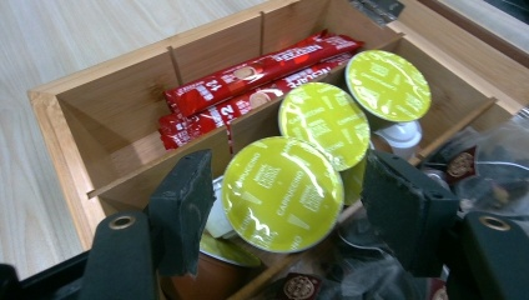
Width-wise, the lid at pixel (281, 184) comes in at 2 inches.
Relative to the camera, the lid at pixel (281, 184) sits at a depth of 5 inches.
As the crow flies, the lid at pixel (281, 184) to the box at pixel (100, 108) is 5 inches.
